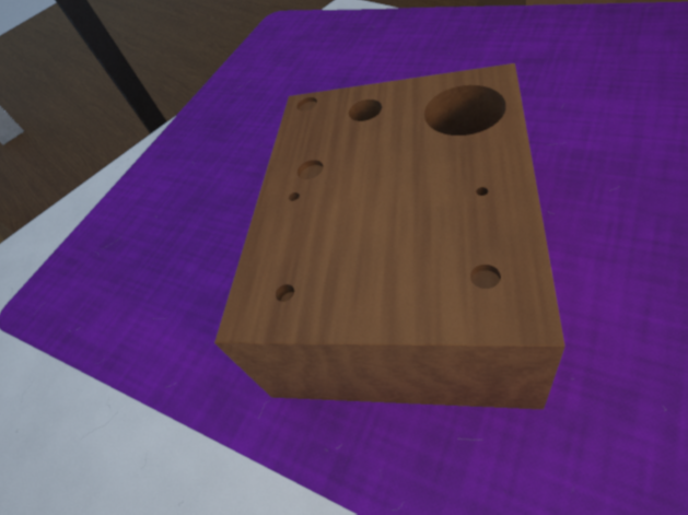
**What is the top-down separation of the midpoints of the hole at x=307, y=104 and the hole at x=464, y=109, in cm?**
10 centimetres

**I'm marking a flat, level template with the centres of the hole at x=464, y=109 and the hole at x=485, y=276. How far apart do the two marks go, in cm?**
11 centimetres

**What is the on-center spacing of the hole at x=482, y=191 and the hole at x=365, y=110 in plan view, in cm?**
9 centimetres

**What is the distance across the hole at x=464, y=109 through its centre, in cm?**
4 centimetres

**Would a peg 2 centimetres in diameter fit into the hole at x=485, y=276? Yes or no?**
no

